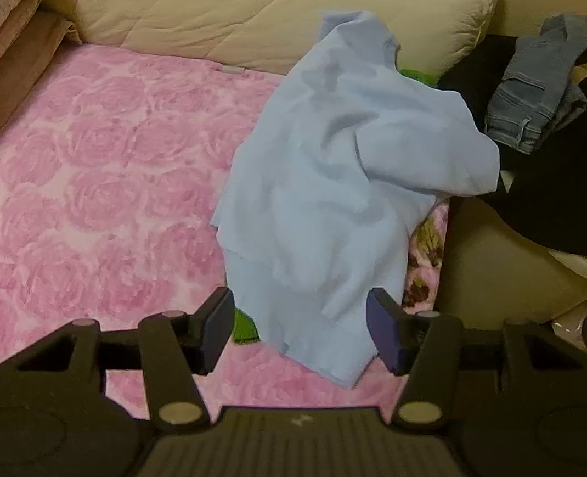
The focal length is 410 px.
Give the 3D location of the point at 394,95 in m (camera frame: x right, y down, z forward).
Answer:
(0.153, -0.215, 0.588)

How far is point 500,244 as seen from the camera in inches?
28.56

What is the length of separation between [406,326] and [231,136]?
2.027ft

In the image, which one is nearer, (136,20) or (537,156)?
(537,156)

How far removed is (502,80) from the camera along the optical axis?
0.591m

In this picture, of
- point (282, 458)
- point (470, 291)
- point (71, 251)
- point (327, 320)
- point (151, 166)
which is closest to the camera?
point (282, 458)

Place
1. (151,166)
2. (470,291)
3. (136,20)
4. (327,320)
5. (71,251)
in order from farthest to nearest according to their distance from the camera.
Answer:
(470,291) → (136,20) → (151,166) → (71,251) → (327,320)

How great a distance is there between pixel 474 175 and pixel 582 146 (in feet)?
0.646

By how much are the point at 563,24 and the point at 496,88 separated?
0.716 ft

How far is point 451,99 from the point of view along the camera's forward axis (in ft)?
1.940

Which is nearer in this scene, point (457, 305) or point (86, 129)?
point (86, 129)

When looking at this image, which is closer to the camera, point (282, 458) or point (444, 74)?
point (282, 458)

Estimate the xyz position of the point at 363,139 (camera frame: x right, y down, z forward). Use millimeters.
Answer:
(99, -140, 568)

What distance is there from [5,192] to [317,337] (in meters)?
0.585

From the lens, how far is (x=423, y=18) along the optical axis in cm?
61.3

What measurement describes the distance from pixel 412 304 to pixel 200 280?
28.3 centimetres

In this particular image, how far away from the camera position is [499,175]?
1.865 feet

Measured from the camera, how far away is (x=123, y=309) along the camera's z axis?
0.524 m

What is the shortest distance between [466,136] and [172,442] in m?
0.596

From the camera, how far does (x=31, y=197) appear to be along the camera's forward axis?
1.979 ft

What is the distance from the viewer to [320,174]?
538 mm

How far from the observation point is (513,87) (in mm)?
561

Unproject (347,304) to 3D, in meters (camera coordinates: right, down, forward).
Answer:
(0.065, 0.080, 0.496)
